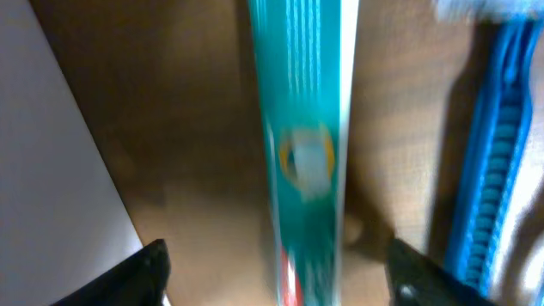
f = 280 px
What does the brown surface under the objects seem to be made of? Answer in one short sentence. It seems to be made of wood.
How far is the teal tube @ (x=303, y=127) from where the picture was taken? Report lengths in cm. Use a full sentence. The distance from the camera to the teal tube @ (x=303, y=127) is 7.1 centimeters.
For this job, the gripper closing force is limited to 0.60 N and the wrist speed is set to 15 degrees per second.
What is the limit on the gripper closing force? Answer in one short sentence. The gripper closing force is limited to 0.60 N.
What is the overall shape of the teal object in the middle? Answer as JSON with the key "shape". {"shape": "long and narrow"}
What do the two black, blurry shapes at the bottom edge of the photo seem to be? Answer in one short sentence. They seem to be the tips of the gripper's fingers.
